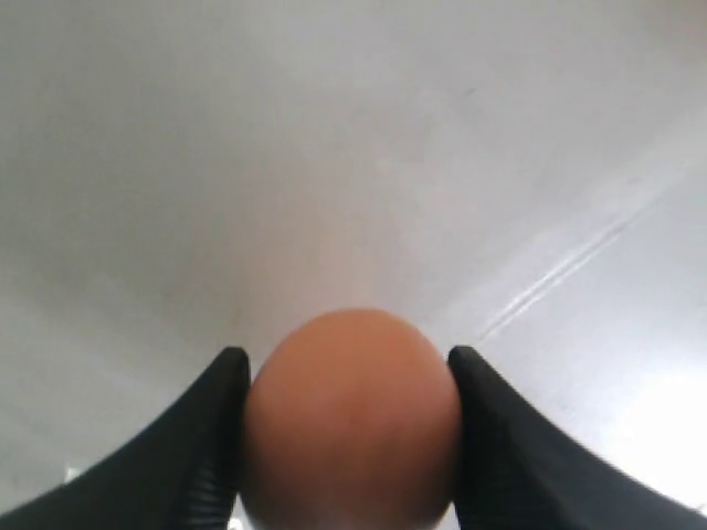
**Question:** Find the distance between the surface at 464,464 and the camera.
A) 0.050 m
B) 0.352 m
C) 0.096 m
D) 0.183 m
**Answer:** C

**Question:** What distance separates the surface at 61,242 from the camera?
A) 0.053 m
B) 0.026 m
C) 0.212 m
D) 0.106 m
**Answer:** D

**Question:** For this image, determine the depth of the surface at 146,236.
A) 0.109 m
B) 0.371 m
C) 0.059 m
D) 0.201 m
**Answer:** A

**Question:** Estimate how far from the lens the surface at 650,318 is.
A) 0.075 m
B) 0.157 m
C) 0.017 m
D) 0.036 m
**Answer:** B

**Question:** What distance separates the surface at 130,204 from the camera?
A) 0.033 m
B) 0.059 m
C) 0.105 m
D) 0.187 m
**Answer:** C

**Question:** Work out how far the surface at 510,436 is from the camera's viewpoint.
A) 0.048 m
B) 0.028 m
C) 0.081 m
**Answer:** C

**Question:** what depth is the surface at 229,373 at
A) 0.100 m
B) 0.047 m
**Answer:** A

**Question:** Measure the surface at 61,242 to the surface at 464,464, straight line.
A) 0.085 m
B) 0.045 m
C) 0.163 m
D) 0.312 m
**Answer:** A

